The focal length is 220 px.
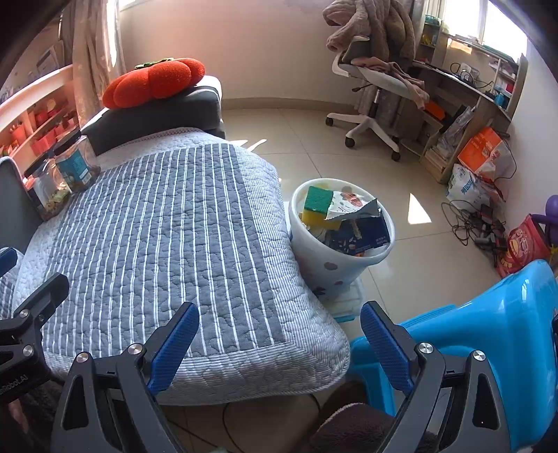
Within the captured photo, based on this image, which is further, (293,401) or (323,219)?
(293,401)

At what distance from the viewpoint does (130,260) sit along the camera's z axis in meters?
0.292

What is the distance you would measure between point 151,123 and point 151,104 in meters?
0.066

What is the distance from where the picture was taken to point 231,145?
0.507 metres

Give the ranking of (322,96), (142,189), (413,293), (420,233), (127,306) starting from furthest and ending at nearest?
(322,96) → (420,233) → (413,293) → (142,189) → (127,306)

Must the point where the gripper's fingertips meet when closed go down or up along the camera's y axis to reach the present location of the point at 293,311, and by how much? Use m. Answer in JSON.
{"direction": "down", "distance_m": 0.052}

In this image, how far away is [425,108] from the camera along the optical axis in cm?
113.4

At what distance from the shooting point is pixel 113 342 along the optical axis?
21.2cm

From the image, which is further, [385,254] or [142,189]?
[142,189]

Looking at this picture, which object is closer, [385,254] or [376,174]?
[385,254]

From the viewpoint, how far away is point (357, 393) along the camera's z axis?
391mm

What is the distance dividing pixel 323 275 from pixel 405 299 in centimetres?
43.6

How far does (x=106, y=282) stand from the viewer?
10.41 inches

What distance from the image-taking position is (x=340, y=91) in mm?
1399

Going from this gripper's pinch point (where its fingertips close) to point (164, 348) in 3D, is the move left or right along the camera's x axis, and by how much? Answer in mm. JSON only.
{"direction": "left", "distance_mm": 48}

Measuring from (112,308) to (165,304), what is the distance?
0.098 m

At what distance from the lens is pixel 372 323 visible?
0.310 ft

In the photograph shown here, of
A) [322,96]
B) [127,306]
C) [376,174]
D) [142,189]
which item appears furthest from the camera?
[322,96]

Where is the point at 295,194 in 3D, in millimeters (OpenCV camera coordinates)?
(25, -82, 345)

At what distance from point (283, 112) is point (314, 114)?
24.4 centimetres

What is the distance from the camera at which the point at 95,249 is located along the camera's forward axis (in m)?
0.295

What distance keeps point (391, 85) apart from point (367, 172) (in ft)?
1.682

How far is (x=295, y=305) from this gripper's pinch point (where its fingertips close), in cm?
15.9

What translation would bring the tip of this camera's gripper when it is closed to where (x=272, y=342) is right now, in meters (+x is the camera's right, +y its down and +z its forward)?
(-0.010, 0.085, 0.120)

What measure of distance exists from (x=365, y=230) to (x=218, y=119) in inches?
22.87

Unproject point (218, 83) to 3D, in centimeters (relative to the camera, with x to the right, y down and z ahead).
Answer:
(-30.2, -79.9, 80.6)

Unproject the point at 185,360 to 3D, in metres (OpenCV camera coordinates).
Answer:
(-0.119, 0.146, 0.223)
